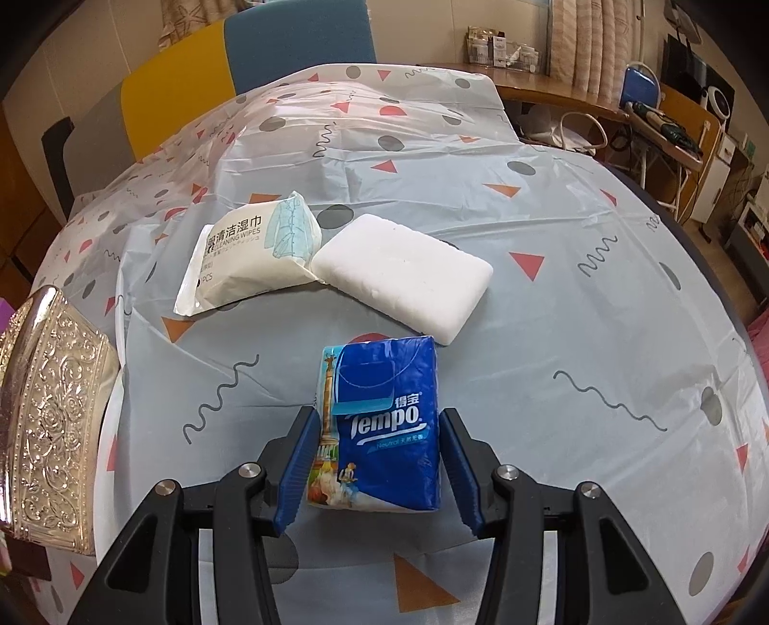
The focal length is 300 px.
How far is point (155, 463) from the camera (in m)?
0.13
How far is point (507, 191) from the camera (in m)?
0.23
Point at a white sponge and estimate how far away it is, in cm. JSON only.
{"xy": [407, 274], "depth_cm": 16.0}
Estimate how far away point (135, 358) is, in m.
0.17
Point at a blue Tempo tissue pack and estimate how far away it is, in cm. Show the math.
Position in the image: (378, 389)
Opposite edges: (322, 424), (438, 424)
Apparent span = 438 − 322 = 116 px
True span ≈ 4.6 cm
Distance = focal length × true span / apparent span = 300 × 4.6 / 116 = 11.9 cm
